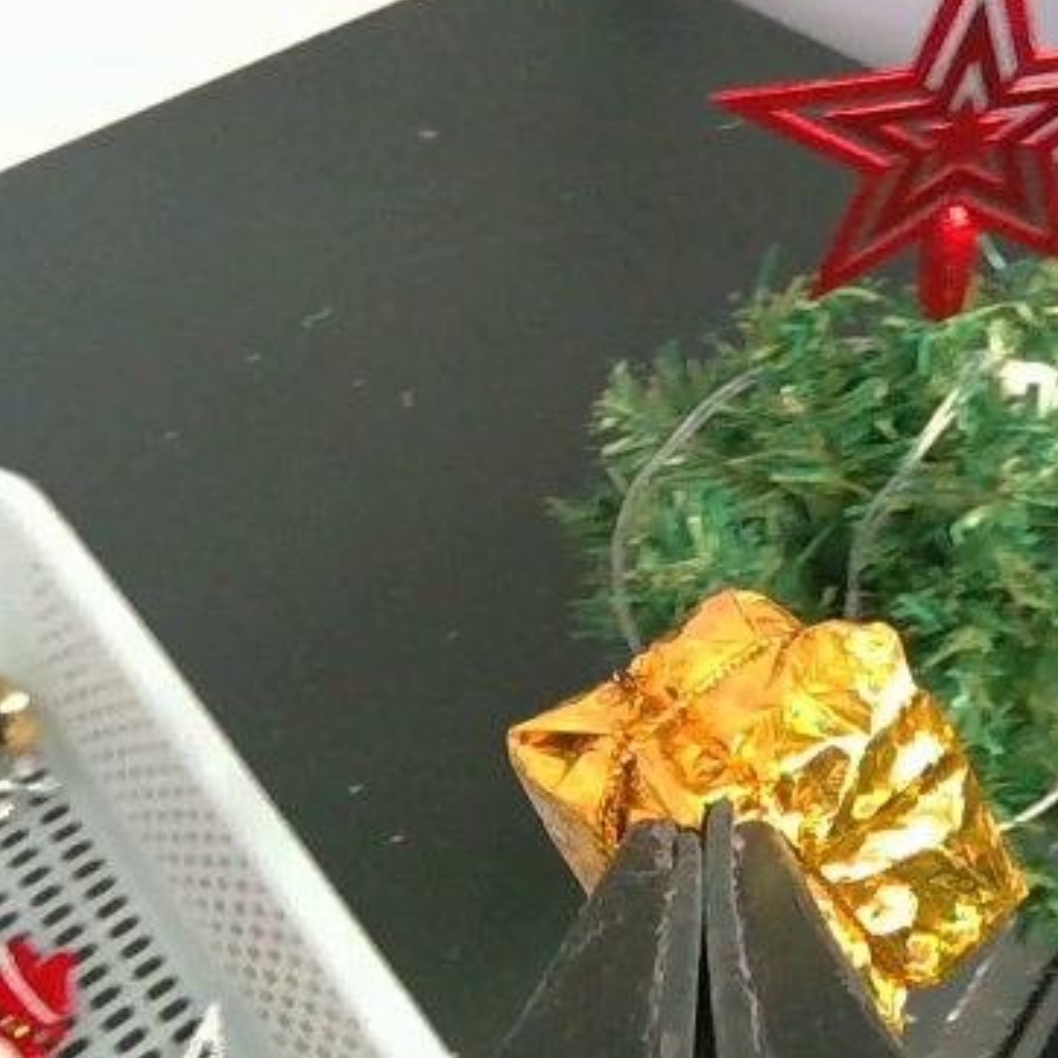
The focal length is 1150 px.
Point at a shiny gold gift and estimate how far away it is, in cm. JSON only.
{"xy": [767, 711], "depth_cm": 10.1}
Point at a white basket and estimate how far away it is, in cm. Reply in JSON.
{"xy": [156, 863], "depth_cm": 42.6}
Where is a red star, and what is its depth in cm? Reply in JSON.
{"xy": [963, 127], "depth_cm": 21.6}
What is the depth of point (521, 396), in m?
0.623
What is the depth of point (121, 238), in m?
0.664
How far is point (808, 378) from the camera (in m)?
0.274
